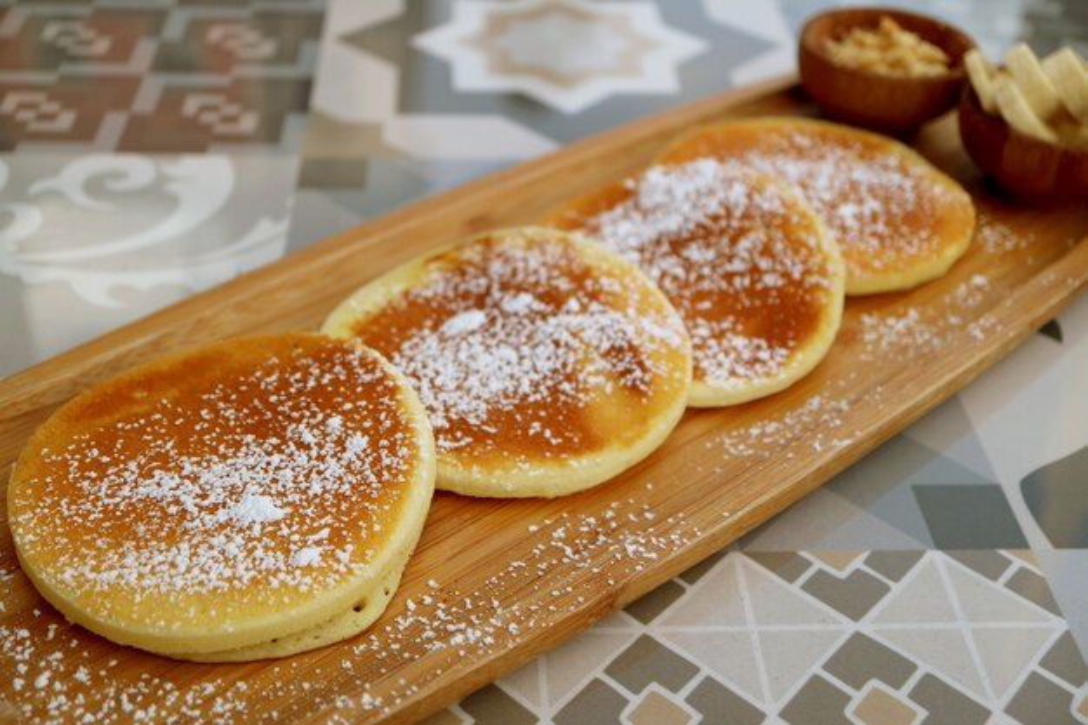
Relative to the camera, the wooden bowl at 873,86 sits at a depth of 0.649 m.
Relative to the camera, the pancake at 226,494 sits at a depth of 0.492 m.
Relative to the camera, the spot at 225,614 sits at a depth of 0.468 m.
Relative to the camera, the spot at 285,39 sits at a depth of 0.764 m.
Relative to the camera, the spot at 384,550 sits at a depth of 0.481 m.
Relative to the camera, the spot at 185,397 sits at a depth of 0.520 m.
